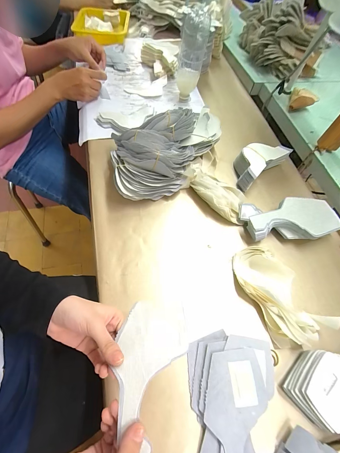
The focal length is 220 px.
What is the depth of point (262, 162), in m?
0.508
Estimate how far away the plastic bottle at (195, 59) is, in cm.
56.8
